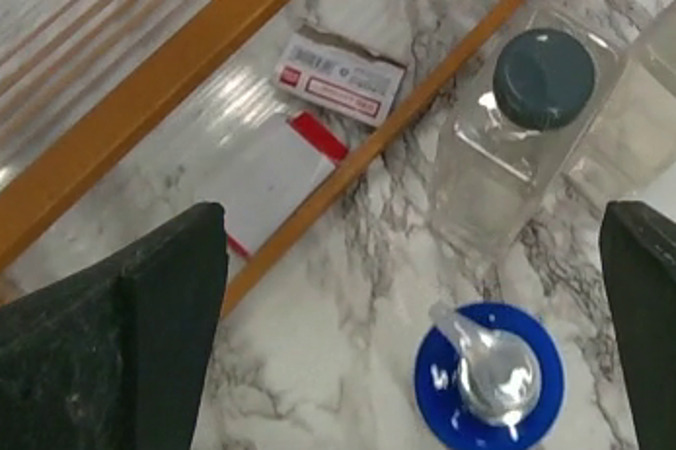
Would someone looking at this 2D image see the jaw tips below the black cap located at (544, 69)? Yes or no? yes
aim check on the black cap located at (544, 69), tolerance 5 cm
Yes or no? no
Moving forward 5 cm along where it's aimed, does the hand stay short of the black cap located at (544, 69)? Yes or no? yes
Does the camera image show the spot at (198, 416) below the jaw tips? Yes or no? yes
